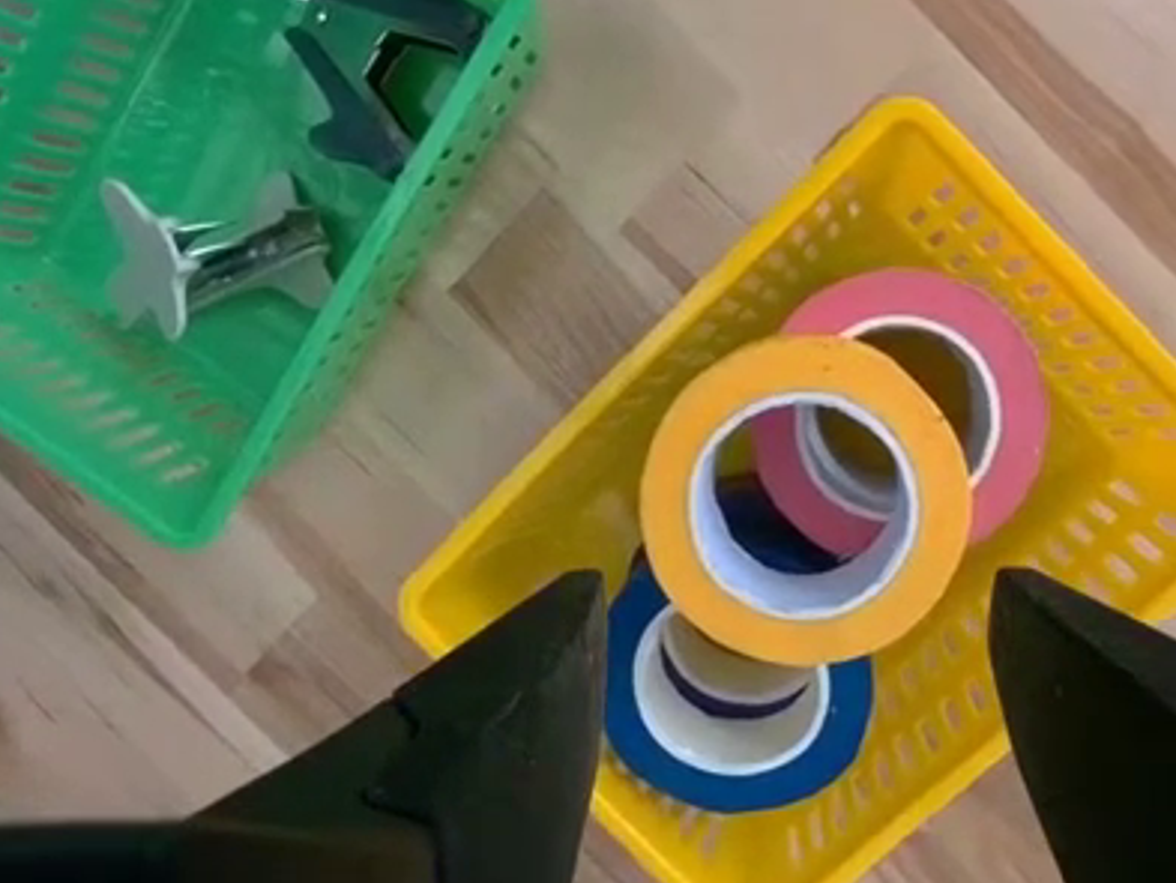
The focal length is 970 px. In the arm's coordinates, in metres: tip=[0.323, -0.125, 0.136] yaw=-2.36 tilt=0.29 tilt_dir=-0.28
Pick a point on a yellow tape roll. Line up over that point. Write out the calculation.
Yellow tape roll: pixel (812, 501)
Going straight down, the gripper lands at: (838, 484)
Error right in the picture ~ -0.005 m
Error up in the picture ~ -0.004 m
Picture right, in the arm's axes = (cos(yaw), sin(yaw)) = (cos(-2.36), sin(-2.36)) = (-0.710, -0.704)
Picture up, in the arm's axes = (-sin(yaw), cos(yaw)) = (0.704, -0.710)
Move = error right * picture right + error up * picture up = -0.005 * (-0.710, -0.704) + (-0.004) * (0.704, -0.710) = (0.001, 0.006) m
Goal = tip + move = (0.323, -0.125) + (0.001, 0.006) = (0.324, -0.119) m
Length of the move = sqrt(0.001**2 + 0.006**2) = 0.006 m
Lined up before the move (within 0.02 m)? 0.006 < 0.02, so yes
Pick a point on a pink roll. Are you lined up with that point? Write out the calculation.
Pink roll: pixel (1003, 378)
Going straight down, the gripper lands at: (838, 484)
Error right in the picture ~ 0.032 m
Error up in the picture ~ 0.023 m
Picture right, in the arm's axes = (cos(yaw), sin(yaw)) = (cos(-2.36), sin(-2.36)) = (-0.710, -0.704)
Picture up, in the arm's axes = (-sin(yaw), cos(yaw)) = (0.704, -0.710)
Move = error right * picture right + error up * picture up = 0.032 * (-0.710, -0.704) + 0.023 * (0.704, -0.710) = (-0.007, -0.039) m
Goal = tip + move = (0.323, -0.125) + (-0.007, -0.039) = (0.316, -0.164) m
Length of the move = sqrt((-0.007)**2 + (-0.039)**2) = 0.040 m
Lined up (within 0.02 m)? 0.040 >= 0.02, so no
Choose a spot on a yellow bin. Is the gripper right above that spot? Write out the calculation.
Yellow bin: pixel (1153, 471)
Going straight down, the gripper lands at: (838, 484)
Error right in the picture ~ 0.071 m
Error up in the picture ~ 0.001 m
Picture right, in the arm's axes = (cos(yaw), sin(yaw)) = (cos(-2.36), sin(-2.36)) = (-0.710, -0.704)
Picture up, in the arm's axes = (-sin(yaw), cos(yaw)) = (0.704, -0.710)
Move = error right * picture right + error up * picture up = 0.071 * (-0.710, -0.704) + 0.001 * (0.704, -0.710) = (-0.050, -0.051) m
Goal = tip + move = (0.323, -0.125) + (-0.050, -0.051) = (0.273, -0.176) m
Length of the move = sqrt((-0.050)**2 + (-0.051)**2) = 0.071 m
Lined up (within 0.02 m)? 0.071 >= 0.02, so no
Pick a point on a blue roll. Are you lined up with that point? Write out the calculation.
Blue roll: pixel (734, 725)
Going straight down, the gripper lands at: (838, 484)
Error right in the picture ~ -0.024 m
Error up in the picture ~ -0.059 m
Picture right, in the arm's axes = (cos(yaw), sin(yaw)) = (cos(-2.36), sin(-2.36)) = (-0.710, -0.704)
Picture up, in the arm's axes = (-sin(yaw), cos(yaw)) = (0.704, -0.710)
Move = error right * picture right + error up * picture up = -0.024 * (-0.710, -0.704) + (-0.059) * (0.704, -0.710) = (-0.024, 0.059) m
Goal = tip + move = (0.323, -0.125) + (-0.024, 0.059) = (0.299, -0.066) m
Length of the move = sqrt((-0.024)**2 + 0.059**2) = 0.064 m
Lined up (within 0.02 m)? 0.064 >= 0.02, so no
